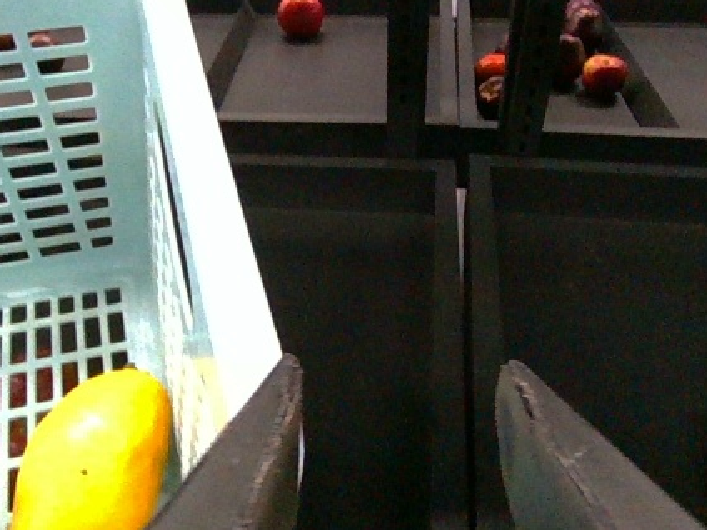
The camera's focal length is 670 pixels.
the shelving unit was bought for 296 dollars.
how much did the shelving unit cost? it cost 296 dollars.
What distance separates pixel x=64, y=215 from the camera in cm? 37.4
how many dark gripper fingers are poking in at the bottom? there are two gripper fingers.
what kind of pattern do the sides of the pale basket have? they have rows of slotted holes, like a grid.
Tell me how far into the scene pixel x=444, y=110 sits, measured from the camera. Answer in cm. 104.5
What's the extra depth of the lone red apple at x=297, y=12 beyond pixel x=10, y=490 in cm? 107.3
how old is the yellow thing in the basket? can't tell from the photo
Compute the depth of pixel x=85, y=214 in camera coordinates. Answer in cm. 37.6
